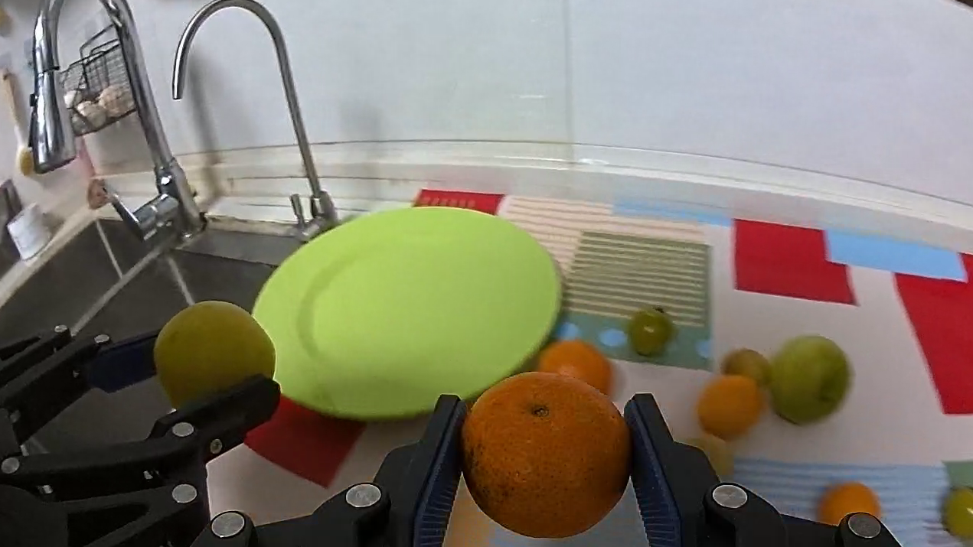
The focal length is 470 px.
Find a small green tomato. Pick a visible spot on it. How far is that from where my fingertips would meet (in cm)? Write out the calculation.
Where the fingertips would meet: at (548, 408), depth ≈ 12.9 cm
Small green tomato: at (651, 331), depth ≈ 27.3 cm
Forward = object depth − fingertip depth = 27.3 − 12.9 = 14.4 cm
Right of the fingertips ≈ 6.2 cm
Down from the fingertips ≈ -0.5 cm
Total distance = √(forward² + right² + down²) = √(14.4² + 6.2² + (-0.5)²) = 15.7 cm
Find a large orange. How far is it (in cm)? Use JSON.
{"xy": [544, 455], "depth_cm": 9.2}
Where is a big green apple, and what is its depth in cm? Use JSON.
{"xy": [808, 379], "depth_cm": 21.1}
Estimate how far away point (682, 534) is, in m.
0.07
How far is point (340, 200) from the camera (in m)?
0.48
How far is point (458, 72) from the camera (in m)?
0.39
